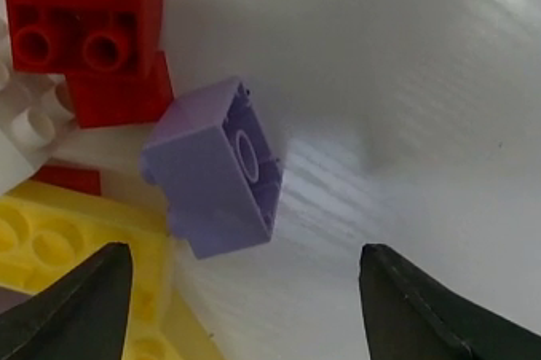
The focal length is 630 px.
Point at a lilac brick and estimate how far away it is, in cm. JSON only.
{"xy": [208, 156], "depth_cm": 13.5}
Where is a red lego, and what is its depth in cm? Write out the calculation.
Location: (102, 101)
Edges: (75, 111), (170, 82)
Size in the image = √((170 - 75)² + (111 - 82)²) = 99 px
True size ≈ 2.4 cm
Depth = focal length × true size / size in the image = 630 × 2.4 / 99 = 15.3 cm
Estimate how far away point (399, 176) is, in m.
0.165
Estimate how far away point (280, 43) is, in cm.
15.3
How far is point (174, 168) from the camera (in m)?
0.137
